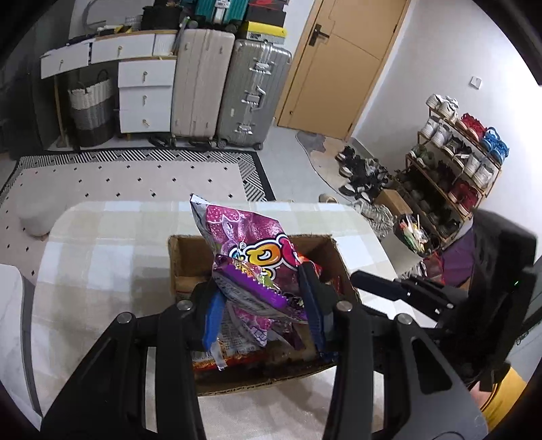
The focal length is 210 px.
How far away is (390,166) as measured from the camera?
6.882 ft

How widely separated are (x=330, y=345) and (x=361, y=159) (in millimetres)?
2317

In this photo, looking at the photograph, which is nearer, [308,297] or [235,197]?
[308,297]

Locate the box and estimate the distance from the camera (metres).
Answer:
[185, 257], 0.265 metres

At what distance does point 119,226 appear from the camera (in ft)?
1.074

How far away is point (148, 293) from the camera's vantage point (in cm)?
27.2

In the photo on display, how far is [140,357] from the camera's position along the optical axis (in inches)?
2.16

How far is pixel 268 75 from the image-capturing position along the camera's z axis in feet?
4.118

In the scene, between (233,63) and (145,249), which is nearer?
(145,249)

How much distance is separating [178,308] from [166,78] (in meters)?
1.534

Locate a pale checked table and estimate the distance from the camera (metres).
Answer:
[102,257], 0.276 metres

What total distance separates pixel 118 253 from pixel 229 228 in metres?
0.292

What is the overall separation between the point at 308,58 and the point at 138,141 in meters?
1.845

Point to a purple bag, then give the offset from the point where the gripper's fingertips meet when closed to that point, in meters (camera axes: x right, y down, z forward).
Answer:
(244, 237), offset (-0.013, -0.019, 0.000)

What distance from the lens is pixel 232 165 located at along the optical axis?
58.79 inches

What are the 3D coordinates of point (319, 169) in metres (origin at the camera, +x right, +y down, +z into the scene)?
(0.498, -0.395, 1.845)

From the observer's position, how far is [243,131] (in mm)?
1578

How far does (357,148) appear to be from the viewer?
2.596m

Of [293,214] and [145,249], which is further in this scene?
[293,214]

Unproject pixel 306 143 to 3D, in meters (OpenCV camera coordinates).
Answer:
(0.454, -0.762, 2.175)
